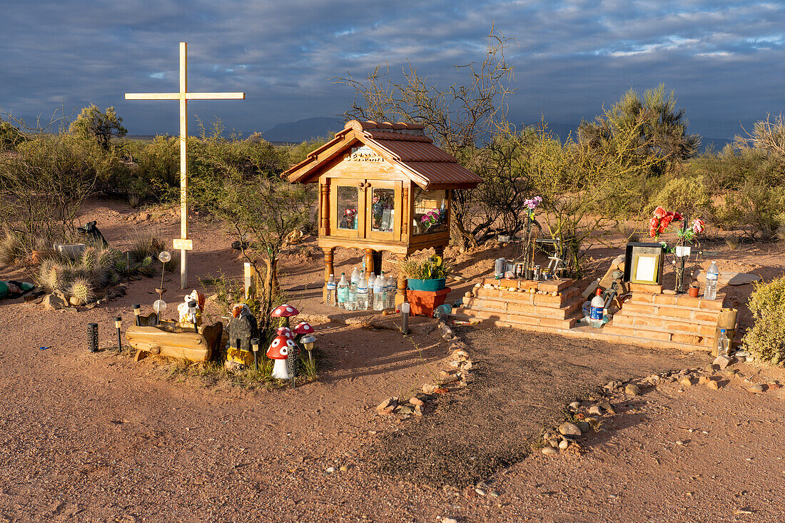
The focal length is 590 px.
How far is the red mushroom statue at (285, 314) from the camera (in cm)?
662.9
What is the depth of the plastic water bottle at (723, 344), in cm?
712.9
